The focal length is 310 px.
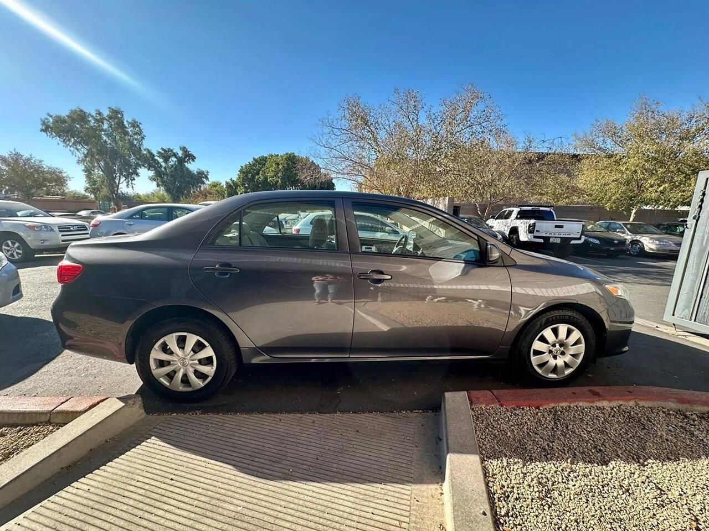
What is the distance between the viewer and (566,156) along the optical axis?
21.7m

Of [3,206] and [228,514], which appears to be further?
[3,206]

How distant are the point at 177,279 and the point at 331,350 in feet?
4.31

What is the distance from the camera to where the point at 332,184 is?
23.4m

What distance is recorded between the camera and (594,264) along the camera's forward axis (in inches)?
403

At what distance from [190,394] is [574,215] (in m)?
28.7

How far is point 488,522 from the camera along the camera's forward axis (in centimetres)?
141

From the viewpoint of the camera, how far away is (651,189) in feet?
51.8

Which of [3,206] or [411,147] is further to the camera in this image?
[411,147]

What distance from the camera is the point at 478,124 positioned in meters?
15.1

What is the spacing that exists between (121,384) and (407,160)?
50.6 ft

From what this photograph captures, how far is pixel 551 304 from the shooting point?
2605mm

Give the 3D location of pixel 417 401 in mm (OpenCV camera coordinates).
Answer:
(533, 1153, 2611)

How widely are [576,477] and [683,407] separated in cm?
134

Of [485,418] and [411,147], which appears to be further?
[411,147]

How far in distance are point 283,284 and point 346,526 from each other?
152 centimetres

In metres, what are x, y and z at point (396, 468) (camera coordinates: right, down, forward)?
(0.26, 1.24, 1.88)

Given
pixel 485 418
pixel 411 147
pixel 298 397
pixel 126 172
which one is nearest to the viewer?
pixel 485 418

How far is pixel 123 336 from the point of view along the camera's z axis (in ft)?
7.84

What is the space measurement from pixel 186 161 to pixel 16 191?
17.6m

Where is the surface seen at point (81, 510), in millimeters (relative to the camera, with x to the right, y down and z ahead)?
(-1369, 1230, 1546)

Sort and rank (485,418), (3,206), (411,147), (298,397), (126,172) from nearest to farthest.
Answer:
1. (485,418)
2. (298,397)
3. (3,206)
4. (411,147)
5. (126,172)

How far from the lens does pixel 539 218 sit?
42.0 feet
